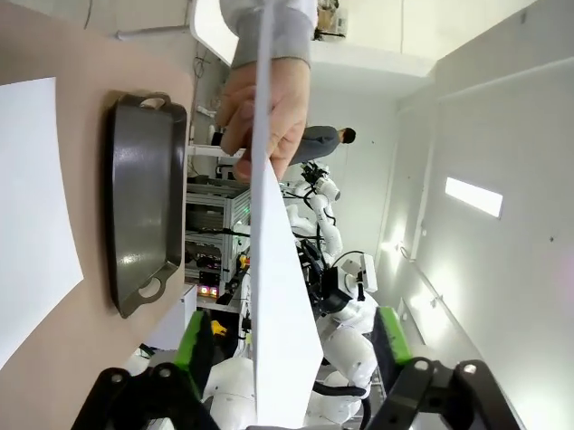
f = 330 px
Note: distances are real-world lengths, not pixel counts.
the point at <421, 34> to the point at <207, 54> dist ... 3.3 m
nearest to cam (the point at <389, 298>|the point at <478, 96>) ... the point at <478, 96>
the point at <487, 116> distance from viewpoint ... 2.4 m
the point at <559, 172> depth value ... 1.5 m
